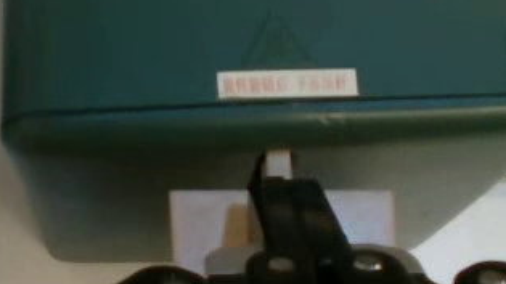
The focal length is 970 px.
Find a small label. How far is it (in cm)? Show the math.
Position in the image: (246, 84)
Endpoints: (219, 85), (357, 82)
Span in the image = sqrt((357 - 219)**2 + (85 - 82)**2) = 138 px
Actual span ~ 3.0 cm
Depth = focal length * actual span / span in the image = 970 * 3.0 / 138 = 21.1 cm
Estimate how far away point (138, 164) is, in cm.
22.5
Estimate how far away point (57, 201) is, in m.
0.258
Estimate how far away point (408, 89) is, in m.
0.211
